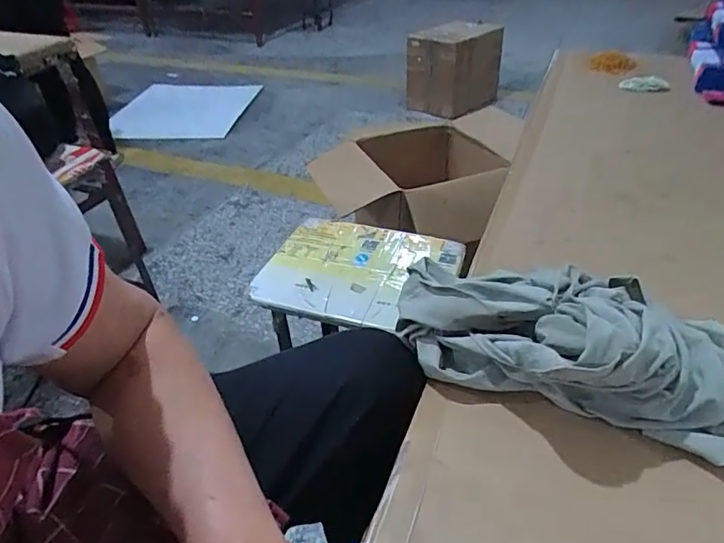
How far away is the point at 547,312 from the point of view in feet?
1.221

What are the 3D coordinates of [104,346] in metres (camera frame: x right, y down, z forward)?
(-0.177, 0.051, 0.342)

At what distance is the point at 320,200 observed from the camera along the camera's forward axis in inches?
77.27

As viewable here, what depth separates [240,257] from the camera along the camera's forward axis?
5.696 feet

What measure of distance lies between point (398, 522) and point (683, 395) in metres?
0.213

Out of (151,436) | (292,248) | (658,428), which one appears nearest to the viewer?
(151,436)

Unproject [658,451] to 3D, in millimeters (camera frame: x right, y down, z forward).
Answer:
(212, 129, 355)

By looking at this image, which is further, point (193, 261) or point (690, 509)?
point (193, 261)

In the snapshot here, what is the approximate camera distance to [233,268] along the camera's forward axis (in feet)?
5.522

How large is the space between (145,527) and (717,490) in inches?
15.17

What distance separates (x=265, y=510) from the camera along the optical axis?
29.9cm

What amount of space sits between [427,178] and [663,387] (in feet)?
4.959

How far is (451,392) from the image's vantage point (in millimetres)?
405

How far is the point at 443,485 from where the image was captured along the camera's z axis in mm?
346

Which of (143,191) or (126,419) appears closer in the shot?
(126,419)

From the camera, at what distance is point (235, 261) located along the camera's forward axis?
1722mm

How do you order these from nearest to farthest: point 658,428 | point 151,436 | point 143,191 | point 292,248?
1. point 151,436
2. point 658,428
3. point 292,248
4. point 143,191

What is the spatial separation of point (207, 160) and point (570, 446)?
222.6 cm

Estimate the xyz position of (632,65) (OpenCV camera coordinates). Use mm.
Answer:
(563, -430, 1035)

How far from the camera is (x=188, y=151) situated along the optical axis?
237.9 centimetres

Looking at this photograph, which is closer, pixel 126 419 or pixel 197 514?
pixel 197 514

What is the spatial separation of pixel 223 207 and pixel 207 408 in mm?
1687

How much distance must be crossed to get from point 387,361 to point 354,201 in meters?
1.065
